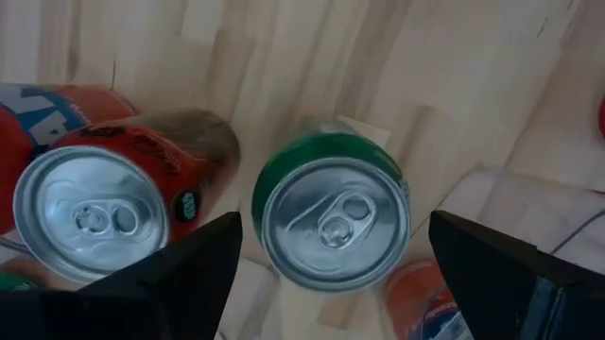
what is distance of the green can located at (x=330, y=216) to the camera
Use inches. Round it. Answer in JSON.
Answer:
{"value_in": 4}
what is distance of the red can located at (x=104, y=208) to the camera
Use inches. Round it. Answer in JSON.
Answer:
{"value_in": 4}
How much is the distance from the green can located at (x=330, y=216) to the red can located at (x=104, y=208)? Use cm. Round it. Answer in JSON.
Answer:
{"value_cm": 8}
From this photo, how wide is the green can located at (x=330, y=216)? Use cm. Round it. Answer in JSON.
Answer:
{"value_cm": 6}
